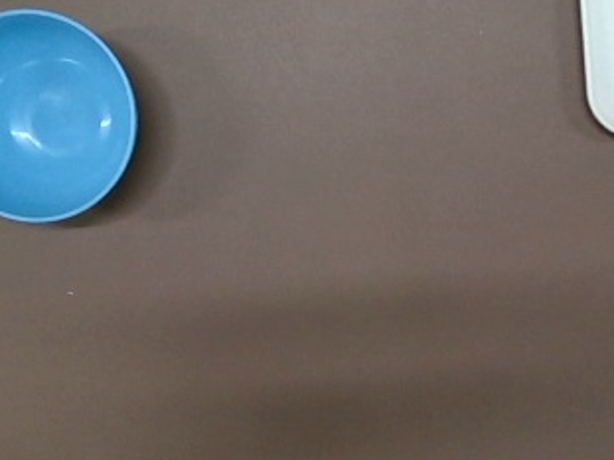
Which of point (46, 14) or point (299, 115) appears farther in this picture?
point (299, 115)

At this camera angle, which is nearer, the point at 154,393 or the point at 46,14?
the point at 46,14

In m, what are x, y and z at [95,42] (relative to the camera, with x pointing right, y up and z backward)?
(-0.134, 0.119, -0.493)

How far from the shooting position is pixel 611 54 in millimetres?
515

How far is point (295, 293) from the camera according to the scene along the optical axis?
549 millimetres

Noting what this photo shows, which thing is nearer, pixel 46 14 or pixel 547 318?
pixel 46 14

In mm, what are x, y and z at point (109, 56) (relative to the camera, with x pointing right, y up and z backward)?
(-125, 110, -493)

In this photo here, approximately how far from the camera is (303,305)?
549 millimetres

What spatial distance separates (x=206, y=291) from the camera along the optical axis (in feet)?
1.814

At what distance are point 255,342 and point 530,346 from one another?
197 millimetres

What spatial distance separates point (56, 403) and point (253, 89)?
27.2 centimetres

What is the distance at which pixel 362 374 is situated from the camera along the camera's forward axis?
552 mm

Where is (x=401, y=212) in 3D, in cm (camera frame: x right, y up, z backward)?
(6.7, 1.2, -53.8)

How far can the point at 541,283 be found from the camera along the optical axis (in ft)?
1.760

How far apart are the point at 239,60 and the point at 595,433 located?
0.369 m

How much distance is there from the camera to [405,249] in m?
0.540

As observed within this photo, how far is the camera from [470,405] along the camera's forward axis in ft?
1.801

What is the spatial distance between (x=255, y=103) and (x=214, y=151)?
0.044m

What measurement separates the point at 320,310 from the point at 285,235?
0.060 m

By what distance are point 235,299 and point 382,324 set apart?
0.106 meters

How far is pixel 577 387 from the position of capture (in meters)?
0.543
